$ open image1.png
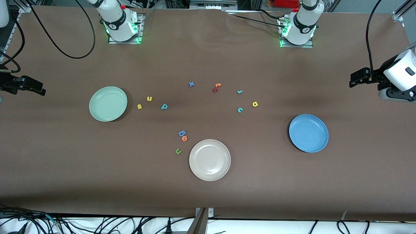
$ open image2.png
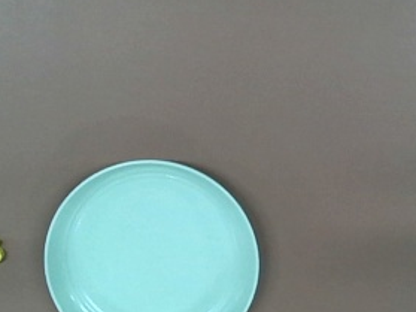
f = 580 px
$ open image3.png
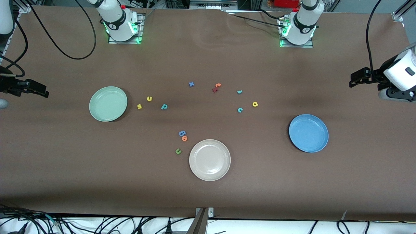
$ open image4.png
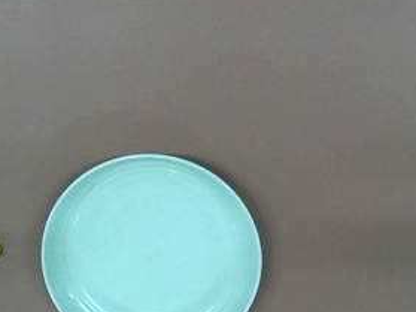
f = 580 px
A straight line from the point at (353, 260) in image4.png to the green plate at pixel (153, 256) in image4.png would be 189 mm long.
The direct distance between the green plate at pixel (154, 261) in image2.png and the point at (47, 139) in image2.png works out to 153 mm.
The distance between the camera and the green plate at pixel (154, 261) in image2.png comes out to 559 mm.
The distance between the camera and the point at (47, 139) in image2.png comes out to 545 mm.
